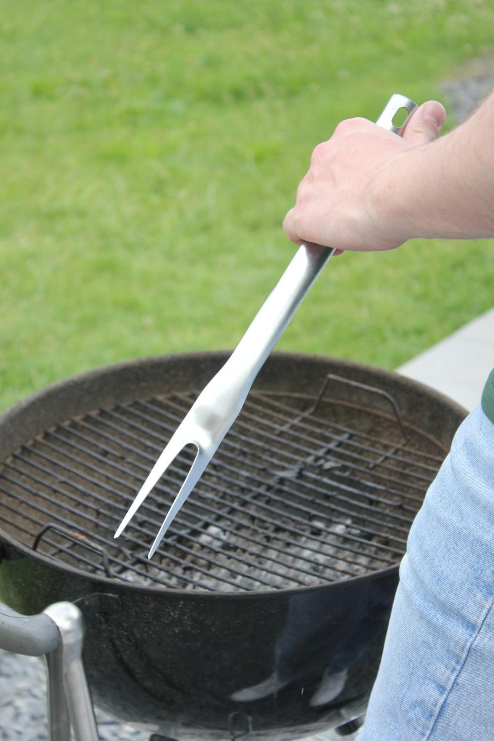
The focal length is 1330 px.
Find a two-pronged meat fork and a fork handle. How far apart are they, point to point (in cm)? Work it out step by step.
Two-pronged meat fork: pixel (245, 361), depth ≈ 108.7 cm
Fork handle: pixel (293, 285), depth ≈ 113.0 cm
Gap in the image plane ≈ 7.7 cm
Depth gap = 113.0 - 108.7 = 4.3 cm
Total distance = sqrt(gap in the image plane^2 + depth gap^2) = sqrt(7.7^2 + 4.3^2) = 8.8 cm
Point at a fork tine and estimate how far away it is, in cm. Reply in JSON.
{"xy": [182, 496], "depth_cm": 109.1}
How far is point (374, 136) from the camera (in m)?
1.141
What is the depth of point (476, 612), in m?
0.968
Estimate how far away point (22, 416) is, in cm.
156.5
